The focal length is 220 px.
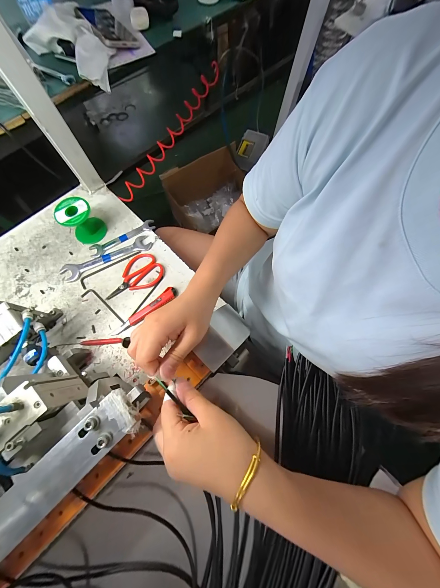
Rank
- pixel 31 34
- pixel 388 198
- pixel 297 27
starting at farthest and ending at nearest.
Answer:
pixel 297 27 → pixel 31 34 → pixel 388 198

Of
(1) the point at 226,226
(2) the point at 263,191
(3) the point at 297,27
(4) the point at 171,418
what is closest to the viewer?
(4) the point at 171,418

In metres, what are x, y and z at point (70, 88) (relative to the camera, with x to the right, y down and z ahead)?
(-0.303, -0.415, 0.435)

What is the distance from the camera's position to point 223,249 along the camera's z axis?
0.313 metres

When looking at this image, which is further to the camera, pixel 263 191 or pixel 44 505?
pixel 263 191

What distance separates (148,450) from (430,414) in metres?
0.307

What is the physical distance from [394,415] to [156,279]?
0.429 meters

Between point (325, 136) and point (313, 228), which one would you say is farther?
point (313, 228)

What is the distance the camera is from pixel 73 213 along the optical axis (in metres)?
0.434

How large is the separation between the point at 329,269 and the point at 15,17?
2.584 feet

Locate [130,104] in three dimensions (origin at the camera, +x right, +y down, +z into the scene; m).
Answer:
(-0.713, -1.502, 1.712)

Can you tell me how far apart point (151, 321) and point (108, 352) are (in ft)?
0.817

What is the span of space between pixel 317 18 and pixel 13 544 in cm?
126.8

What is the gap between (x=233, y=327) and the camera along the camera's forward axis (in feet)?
1.044

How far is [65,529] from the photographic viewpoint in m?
0.257

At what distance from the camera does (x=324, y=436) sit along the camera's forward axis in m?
0.285

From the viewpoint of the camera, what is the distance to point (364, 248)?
181 mm

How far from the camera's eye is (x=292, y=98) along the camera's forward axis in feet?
2.911

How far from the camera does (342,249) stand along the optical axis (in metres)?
0.193

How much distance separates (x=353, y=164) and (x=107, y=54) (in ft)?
1.933

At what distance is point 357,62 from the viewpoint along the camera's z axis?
156 millimetres

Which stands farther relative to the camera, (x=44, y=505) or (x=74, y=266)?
(x=74, y=266)

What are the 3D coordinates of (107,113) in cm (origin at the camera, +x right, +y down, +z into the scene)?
(-85.1, -136.2, 162.8)
